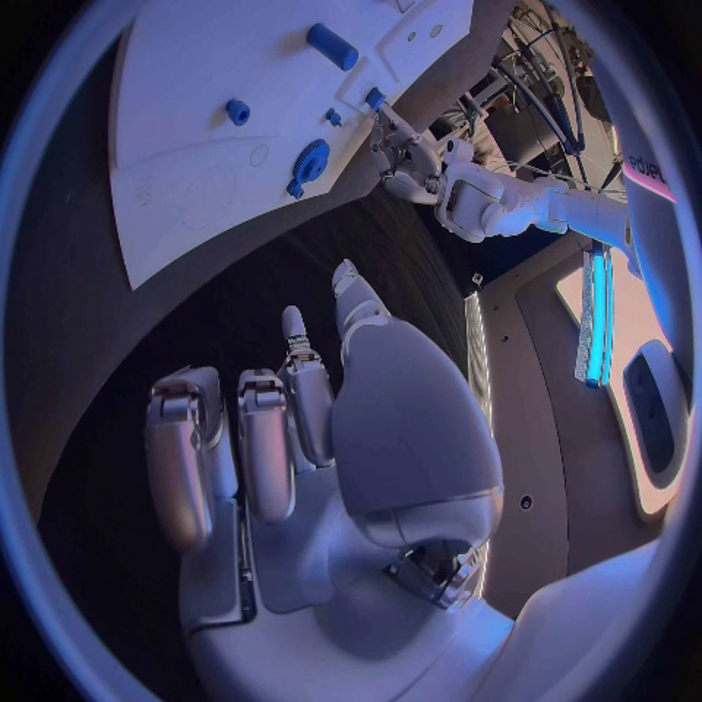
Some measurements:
Checking: how far is point x=353, y=141 from my camera right now (millimetres)? Number only.
270

Checking: how far is point x=296, y=176 from my camera right now (millimetres)? Number only.
225

Checking: how far is the knob at x=309, y=163 from my camera right now (millimetres)? Number only.
216

Checking: how far is point x=457, y=249 from my camera right now (millimetres)? Number only.
2446

Checking: how far is point x=471, y=353 from my camera right now (millimetres)? Number only.
2020

Checking: how far is point x=293, y=180 from my camera right now (millimetres)? Number only.
238

Depth comparison between point x=483, y=392 and point x=435, y=244: which is farther?
point x=435, y=244

